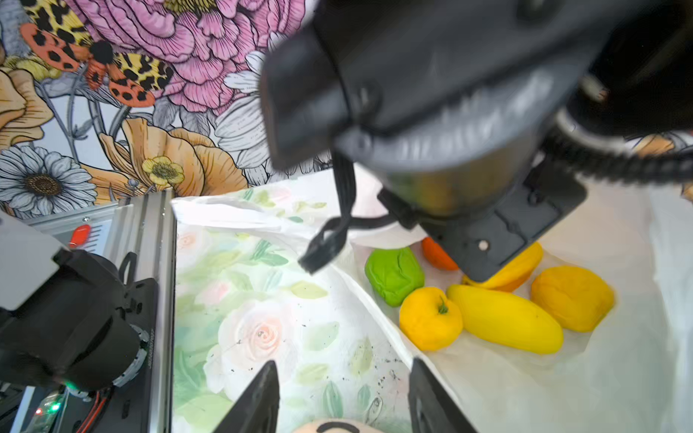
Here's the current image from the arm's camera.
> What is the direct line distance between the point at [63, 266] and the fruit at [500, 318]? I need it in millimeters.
~397 mm.
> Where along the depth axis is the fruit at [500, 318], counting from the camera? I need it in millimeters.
~274 mm.
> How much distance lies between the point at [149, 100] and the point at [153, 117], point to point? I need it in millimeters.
~24 mm.
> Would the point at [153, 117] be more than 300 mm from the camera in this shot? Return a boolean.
True
